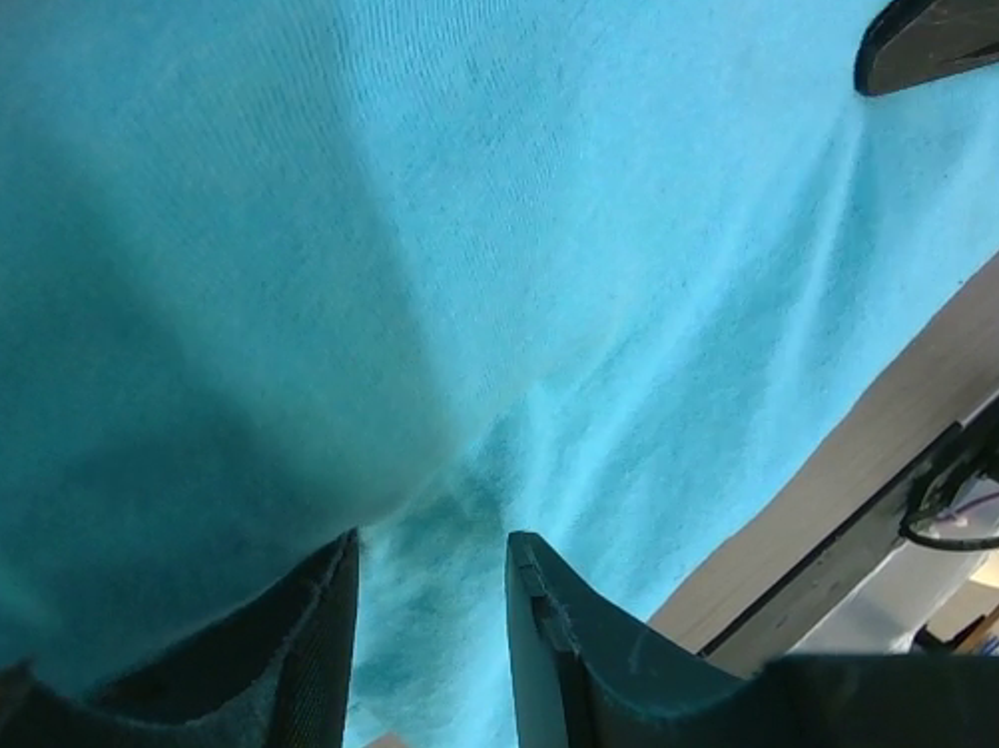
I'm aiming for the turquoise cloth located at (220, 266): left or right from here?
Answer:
left
